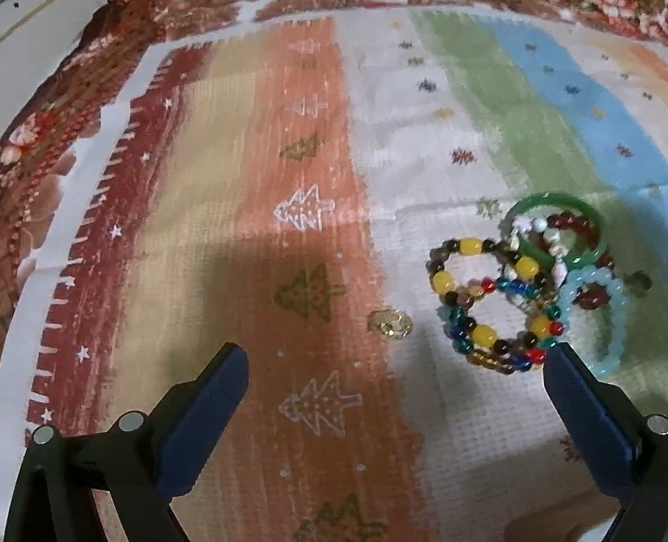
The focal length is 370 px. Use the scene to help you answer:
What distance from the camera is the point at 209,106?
0.352 m

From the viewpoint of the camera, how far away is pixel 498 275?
21.8cm

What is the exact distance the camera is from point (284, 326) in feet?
0.702

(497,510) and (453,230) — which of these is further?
(453,230)

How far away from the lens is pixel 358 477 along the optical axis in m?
0.160

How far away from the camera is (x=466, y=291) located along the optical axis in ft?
0.696

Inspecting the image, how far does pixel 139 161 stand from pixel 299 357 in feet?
0.863

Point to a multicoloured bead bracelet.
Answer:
[487,308]

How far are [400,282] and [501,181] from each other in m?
0.127

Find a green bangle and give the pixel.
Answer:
[591, 212]

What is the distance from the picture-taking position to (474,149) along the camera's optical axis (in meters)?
0.283

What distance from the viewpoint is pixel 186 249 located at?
25.3cm

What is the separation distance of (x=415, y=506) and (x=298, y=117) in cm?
31.9

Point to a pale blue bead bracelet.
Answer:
[596,318]

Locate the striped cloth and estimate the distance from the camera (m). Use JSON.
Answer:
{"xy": [283, 186], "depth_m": 0.275}

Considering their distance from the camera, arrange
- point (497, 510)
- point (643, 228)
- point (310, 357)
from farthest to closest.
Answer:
point (643, 228), point (310, 357), point (497, 510)

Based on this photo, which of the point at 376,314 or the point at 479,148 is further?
the point at 479,148

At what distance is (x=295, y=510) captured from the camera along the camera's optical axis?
0.152m

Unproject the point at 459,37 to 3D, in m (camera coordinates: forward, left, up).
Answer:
(0.406, -0.162, 0.322)

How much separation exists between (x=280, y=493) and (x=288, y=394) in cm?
5.5

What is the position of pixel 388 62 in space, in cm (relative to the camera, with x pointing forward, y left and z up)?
(37.2, -5.7, 24.3)
